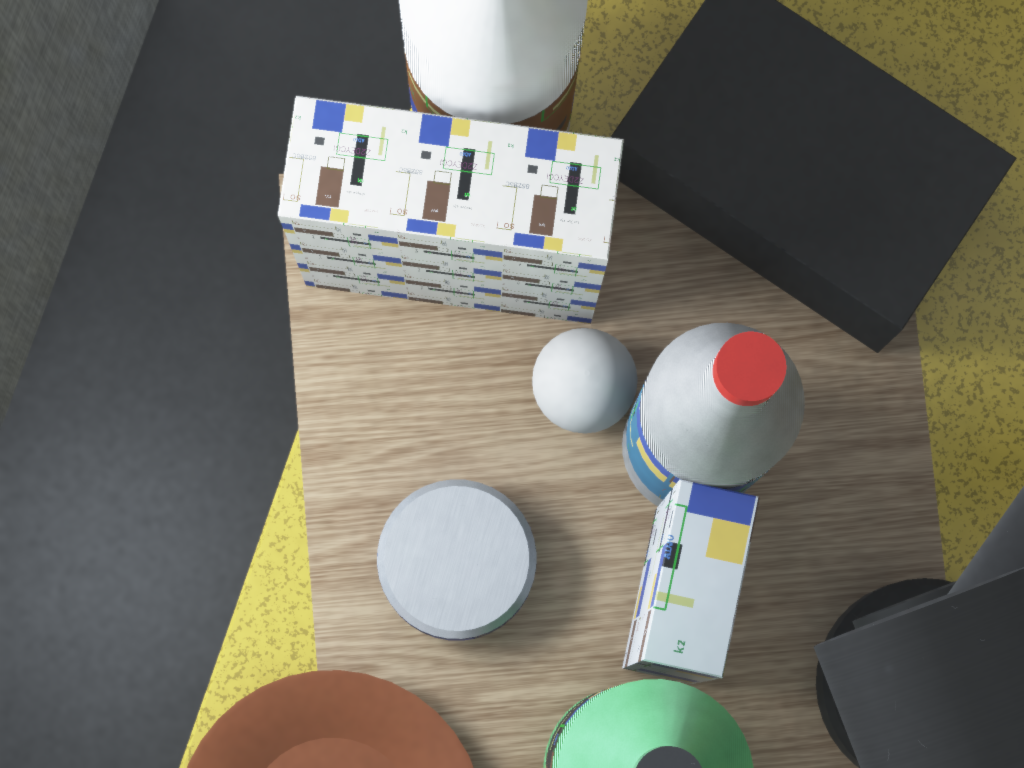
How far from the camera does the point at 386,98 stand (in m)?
2.098

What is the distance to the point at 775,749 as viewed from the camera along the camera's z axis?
1.313 m

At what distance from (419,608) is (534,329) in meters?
0.171

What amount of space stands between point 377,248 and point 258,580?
0.724 ft

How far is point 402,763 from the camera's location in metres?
1.304

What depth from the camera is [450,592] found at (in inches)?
50.71

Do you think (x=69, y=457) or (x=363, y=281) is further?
(x=69, y=457)

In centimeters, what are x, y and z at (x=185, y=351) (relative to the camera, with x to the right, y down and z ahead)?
(-27.7, -2.8, 206.5)

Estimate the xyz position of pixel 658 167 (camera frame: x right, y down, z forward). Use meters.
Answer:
(0.077, -0.113, 1.274)

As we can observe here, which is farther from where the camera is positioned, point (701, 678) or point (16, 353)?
point (16, 353)

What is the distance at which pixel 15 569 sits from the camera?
203.8 cm

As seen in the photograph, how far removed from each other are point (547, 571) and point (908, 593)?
19.4 centimetres

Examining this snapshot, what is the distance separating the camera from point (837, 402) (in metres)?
1.340

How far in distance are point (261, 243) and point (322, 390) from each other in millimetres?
760

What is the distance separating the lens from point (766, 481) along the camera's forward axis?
4.375ft

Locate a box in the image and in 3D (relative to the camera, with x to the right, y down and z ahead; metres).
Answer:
(691, 583), at (0.086, 0.095, 1.158)

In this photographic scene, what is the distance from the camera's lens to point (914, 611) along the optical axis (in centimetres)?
86.4

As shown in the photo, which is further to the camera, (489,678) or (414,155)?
(489,678)
